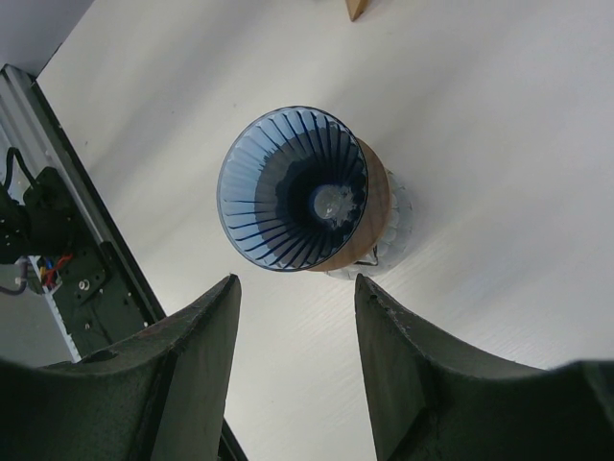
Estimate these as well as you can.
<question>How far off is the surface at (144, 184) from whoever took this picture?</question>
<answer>Looks like 46.9 cm.</answer>
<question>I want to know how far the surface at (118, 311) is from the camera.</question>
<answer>46.5 cm.</answer>
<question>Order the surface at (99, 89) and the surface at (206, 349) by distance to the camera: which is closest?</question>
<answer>Pretty sure it's the surface at (206, 349).</answer>
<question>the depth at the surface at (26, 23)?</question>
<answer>Somewhere near 56.6 cm.</answer>
